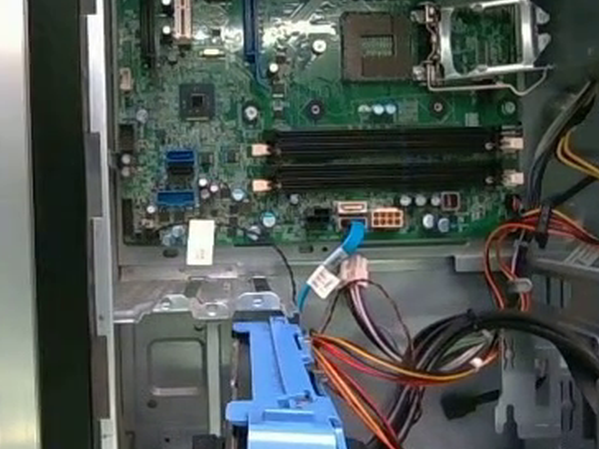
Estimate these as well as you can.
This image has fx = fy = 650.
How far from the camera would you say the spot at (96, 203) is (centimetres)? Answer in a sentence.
The distance from the camera to the spot at (96, 203) is 23.7 centimetres.
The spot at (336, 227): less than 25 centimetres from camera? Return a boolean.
False
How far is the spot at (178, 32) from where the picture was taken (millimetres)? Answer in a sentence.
The camera is separated from the spot at (178, 32) by 373 millimetres.
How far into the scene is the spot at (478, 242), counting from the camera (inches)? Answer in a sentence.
From the lens, the spot at (478, 242) is about 16.5 inches away.
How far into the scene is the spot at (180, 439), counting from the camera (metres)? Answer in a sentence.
Relative to the camera, the spot at (180, 439) sits at a depth of 0.407 metres.
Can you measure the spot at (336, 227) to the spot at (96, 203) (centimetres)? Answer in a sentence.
The straight-line distance between the spot at (336, 227) and the spot at (96, 203) is 18.8 centimetres.
